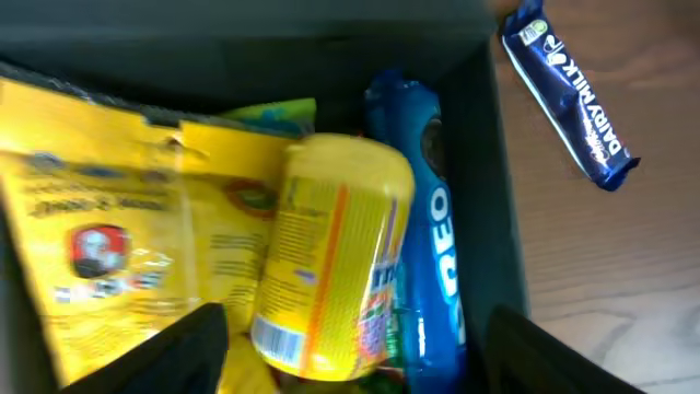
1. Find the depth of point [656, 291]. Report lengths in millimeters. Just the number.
275
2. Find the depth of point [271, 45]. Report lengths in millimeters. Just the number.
145
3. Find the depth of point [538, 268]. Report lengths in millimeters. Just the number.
251
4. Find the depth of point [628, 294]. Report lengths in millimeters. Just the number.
268
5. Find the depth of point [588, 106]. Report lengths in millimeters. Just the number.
241
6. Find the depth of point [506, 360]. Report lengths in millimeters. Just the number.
82
